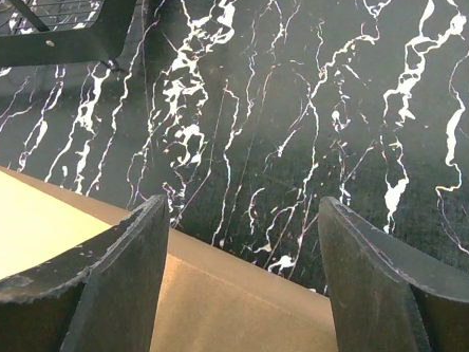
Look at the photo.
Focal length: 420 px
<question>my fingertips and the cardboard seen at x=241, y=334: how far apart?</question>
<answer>0.043 metres.</answer>
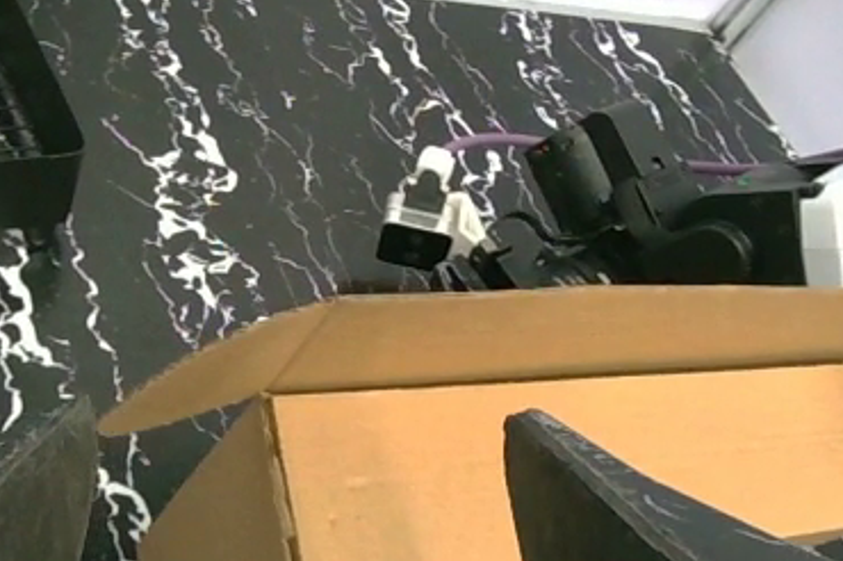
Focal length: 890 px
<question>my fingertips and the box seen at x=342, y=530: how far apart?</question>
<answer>0.101 metres.</answer>
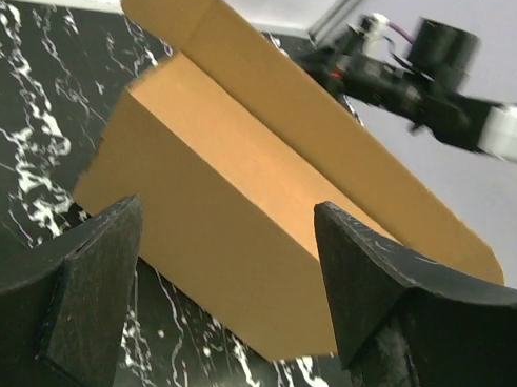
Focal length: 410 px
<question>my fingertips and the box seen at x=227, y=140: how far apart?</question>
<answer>0.132 metres.</answer>
